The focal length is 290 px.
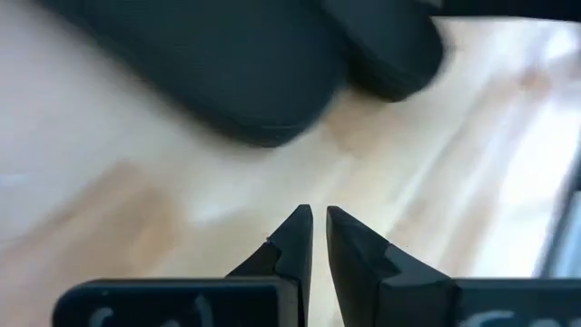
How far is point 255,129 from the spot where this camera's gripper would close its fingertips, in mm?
58

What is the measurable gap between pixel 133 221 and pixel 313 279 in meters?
0.094

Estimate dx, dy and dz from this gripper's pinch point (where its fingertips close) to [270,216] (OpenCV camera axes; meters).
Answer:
(-0.022, 0.008, 0.046)

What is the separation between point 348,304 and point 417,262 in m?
0.024

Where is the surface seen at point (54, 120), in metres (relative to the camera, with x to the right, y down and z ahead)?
(-0.100, -0.019, 0.122)

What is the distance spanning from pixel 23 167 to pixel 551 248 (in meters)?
0.375

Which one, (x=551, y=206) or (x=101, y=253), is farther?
(x=551, y=206)

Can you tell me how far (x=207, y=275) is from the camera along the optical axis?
13.7cm

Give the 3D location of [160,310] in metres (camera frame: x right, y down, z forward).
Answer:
(-0.016, 0.017, 0.035)

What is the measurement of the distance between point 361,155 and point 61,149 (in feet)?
0.509

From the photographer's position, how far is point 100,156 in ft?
0.417

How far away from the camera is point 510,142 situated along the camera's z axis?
0.265 meters

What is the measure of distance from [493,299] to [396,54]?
18.0 cm

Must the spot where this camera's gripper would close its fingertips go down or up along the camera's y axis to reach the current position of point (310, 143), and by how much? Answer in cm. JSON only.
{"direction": "up", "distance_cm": 3.2}

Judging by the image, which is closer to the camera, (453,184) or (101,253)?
(101,253)

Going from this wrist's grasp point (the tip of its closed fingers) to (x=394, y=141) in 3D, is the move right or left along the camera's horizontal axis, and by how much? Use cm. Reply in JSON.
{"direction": "right", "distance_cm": 6.0}

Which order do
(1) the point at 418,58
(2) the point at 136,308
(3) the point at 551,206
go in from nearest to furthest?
1. (2) the point at 136,308
2. (1) the point at 418,58
3. (3) the point at 551,206

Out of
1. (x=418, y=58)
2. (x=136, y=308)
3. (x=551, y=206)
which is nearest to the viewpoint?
(x=136, y=308)

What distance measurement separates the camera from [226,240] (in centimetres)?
14.4

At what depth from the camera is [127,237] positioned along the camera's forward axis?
126 mm

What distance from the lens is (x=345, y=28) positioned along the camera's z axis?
0.579 feet

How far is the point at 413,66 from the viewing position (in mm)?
189

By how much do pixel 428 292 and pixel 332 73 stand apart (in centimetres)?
14.8

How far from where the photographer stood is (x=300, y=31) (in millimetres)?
166

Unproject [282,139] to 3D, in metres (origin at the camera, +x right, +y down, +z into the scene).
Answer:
(-0.005, -0.014, 0.152)

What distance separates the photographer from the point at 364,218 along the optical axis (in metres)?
0.180

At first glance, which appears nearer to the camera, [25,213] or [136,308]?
[136,308]
